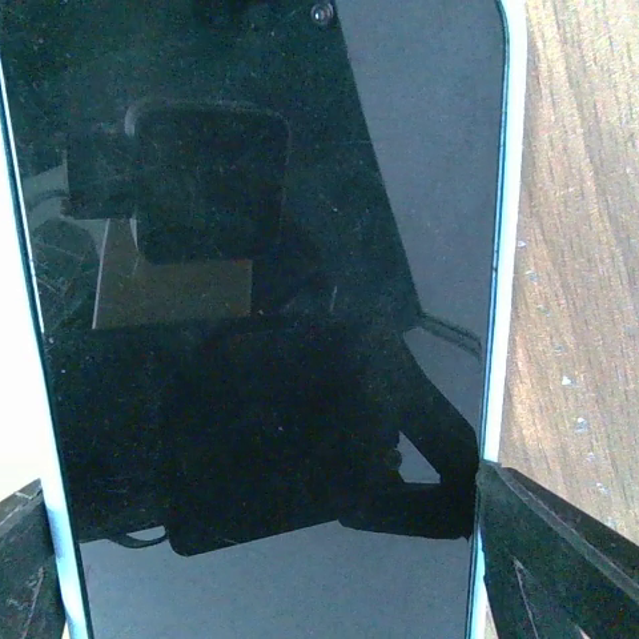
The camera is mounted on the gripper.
<question>remaining TCP advance to the phone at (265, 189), in centimetres? Use a full sentence.</question>
<answer>Projected onto the approach axis, the distance from the fingertips to the phone comes to 0.8 centimeters.</answer>
<question>sideways and vertical correction to aim the gripper at the phone, in centimetres? Use a full sentence.</question>
<answer>The planar move that aligns the end effector with the phone is 0.2 centimeters left and 5.5 centimeters up.</answer>
